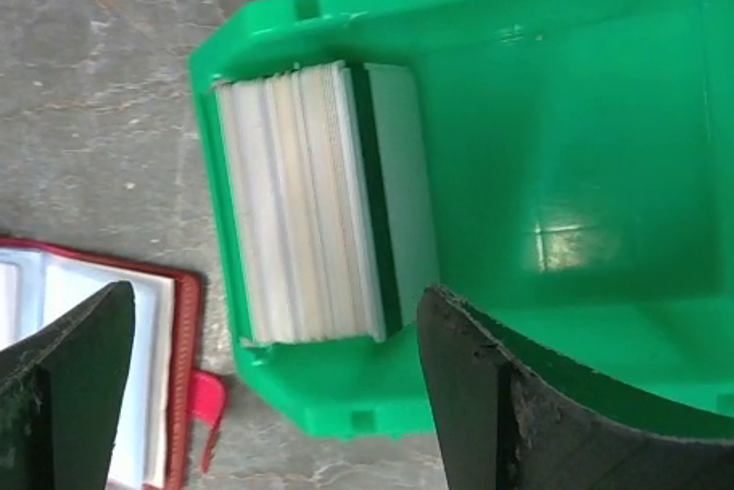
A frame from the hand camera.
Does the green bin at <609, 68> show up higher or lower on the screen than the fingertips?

Higher.

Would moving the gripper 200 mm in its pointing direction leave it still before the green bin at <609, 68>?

No.

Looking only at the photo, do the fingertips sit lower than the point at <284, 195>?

Yes.

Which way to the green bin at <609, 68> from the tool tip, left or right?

Right.

